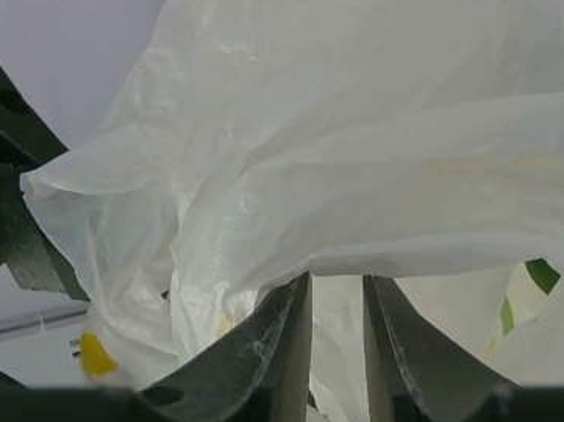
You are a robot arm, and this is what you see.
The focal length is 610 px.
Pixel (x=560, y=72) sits 9 in from the camera.
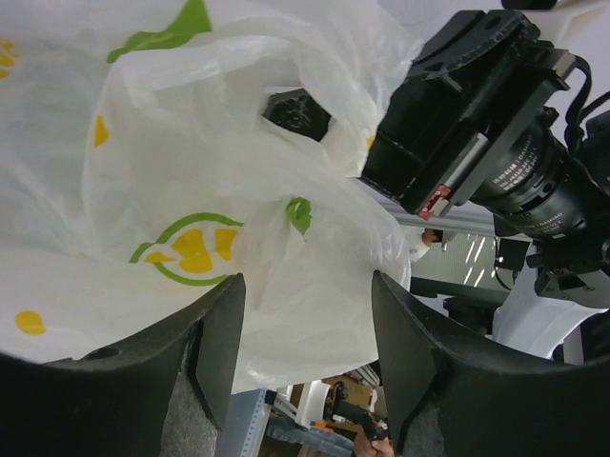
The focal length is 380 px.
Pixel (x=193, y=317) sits 4 in from the camera.
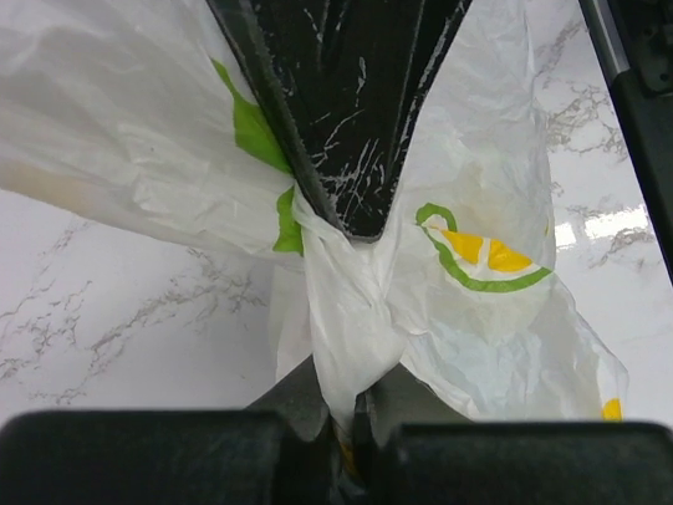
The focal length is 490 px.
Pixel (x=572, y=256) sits 14 in from the camera.
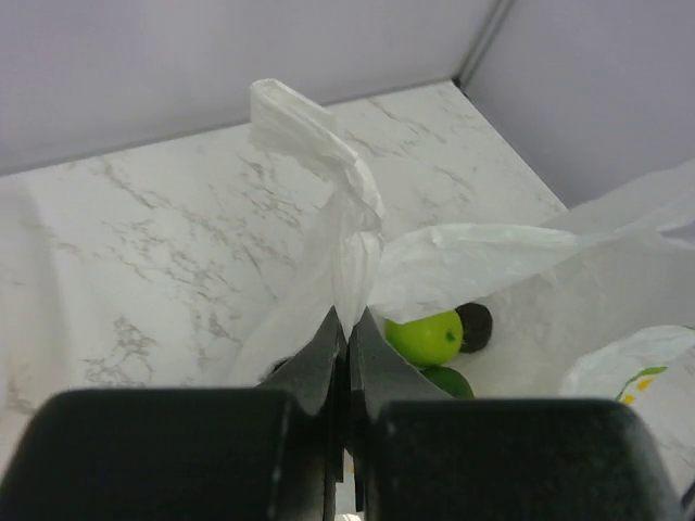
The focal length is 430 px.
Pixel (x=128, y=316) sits 17 in from the camera.
